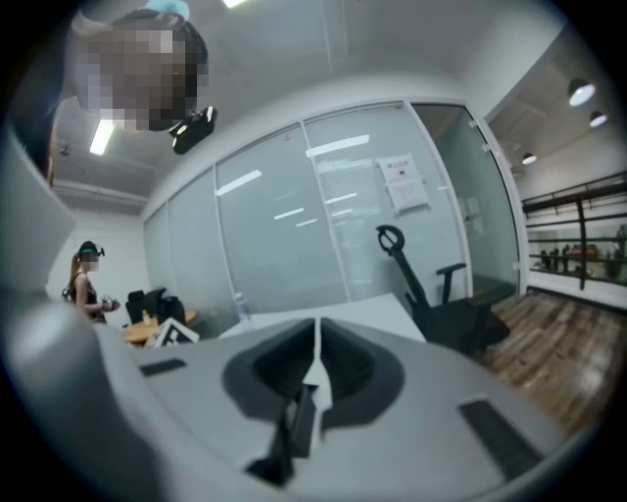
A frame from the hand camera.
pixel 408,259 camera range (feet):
3.5
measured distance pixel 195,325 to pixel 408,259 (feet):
8.4
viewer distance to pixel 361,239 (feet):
3.7
